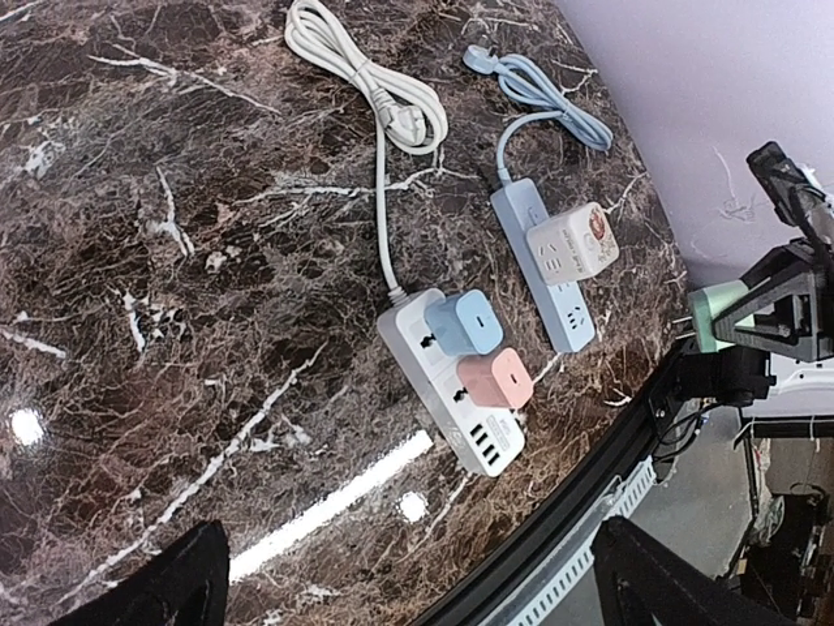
Query: The pink plug at (497, 378) width?
Result: about 1.9 inches
Query: Let's figure out how wide the blue plug at (464, 325) is.
Result: about 1.8 inches
Query: Is the light-blue power strip at (519, 208) or the pink plug at (497, 378) the nearer one?
Result: the pink plug
